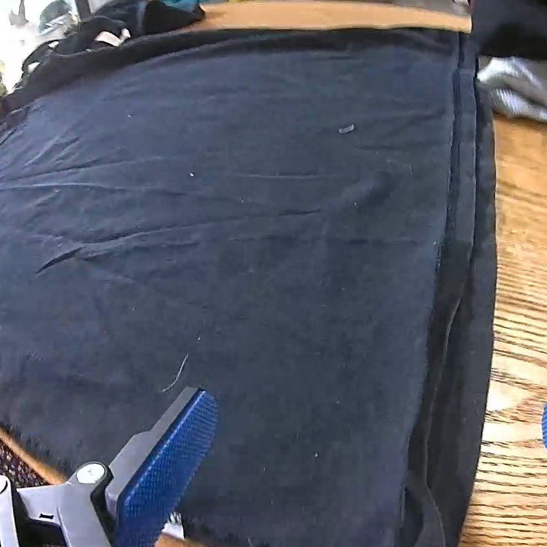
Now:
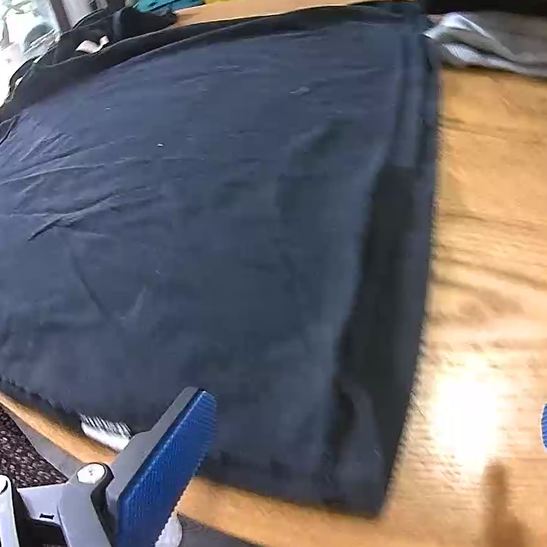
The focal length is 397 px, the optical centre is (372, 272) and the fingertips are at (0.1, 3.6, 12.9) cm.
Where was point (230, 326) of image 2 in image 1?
[283, 414]
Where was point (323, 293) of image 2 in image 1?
[385, 385]
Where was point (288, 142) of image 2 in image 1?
[334, 192]
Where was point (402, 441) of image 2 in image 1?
[460, 539]
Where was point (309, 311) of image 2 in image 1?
[371, 407]
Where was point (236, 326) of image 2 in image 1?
[290, 415]
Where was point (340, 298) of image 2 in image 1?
[406, 394]
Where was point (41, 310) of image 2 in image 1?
[60, 360]
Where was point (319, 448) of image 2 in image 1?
out of view
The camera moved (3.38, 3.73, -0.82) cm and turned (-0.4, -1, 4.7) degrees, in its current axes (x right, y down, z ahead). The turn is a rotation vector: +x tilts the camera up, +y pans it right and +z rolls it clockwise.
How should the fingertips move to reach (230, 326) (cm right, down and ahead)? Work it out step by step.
Same point in image 1: (283, 414)
Lens distortion: small
With the camera's turn undone = (283, 414) rotated by (0.4, 1, -4.7) degrees = (302, 417)
Parallax in y = 417 - 326 = 91 px
Pixels from centre = 417 - 272 = 145 px
Depth = (focal length * move down - pixels from centre * move ahead) / parallax = (397 * 3.73 - 145 * (-0.82)) / 91 = (1480.81 - (-118.9)) / 91 = 1599.71 / 91 = 17.6 cm
Right of the camera: about -6.6 cm
Down from the camera: about 2.5 cm
From the fingertips = (right, down, depth) - fingertips = (-6.6, 2.5, 17.6) - (0.1, 3.6, 12.9) = (-6.7, -1.1, 4.7) cm
If I closed now, would that point be between the fingertips? no
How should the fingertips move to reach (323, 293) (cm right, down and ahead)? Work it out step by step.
Same point in image 1: (385, 385)
Lens distortion: small
With the camera's turn undone = (385, 385) rotated by (0.4, 1, -4.7) degrees = (401, 380)
Parallax in y = 380 - 293 = 87 px
Pixels from centre = 380 - 272 = 108 px
Depth = (focal length * move down - pixels from centre * move ahead) / parallax = (397 * 3.73 - 108 * (-0.82)) / 87 = (1480.81 - (-88.56)) / 87 = 1569.37 / 87 = 18.0 cm
Right of the camera = (x - centre x) * depth / focal length = (323 - 372) * 18.0 / 397 = -2.2 cm
Down from the camera = (y - centre y) * depth / focal length = (293 - 272) * 18.0 / 397 = 1.0 cm
From the fingertips = (right, down, depth) - fingertips = (-2.2, 1.0, 18.0) - (0.1, 3.6, 12.9) = (-2.3, -2.6, 5.1) cm
If I closed now, would that point be between the fingertips? no
